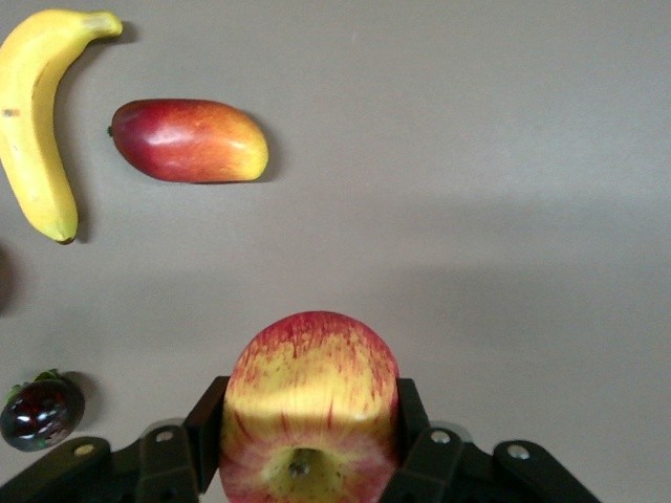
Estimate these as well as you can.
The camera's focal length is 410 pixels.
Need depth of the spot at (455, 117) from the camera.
approx. 13.7 inches
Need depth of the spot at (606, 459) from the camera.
approx. 15.7 inches
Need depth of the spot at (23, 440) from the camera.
approx. 13.4 inches
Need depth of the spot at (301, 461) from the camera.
approx. 5.3 inches
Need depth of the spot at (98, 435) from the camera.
approx. 15.5 inches
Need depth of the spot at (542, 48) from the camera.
approx. 13.4 inches
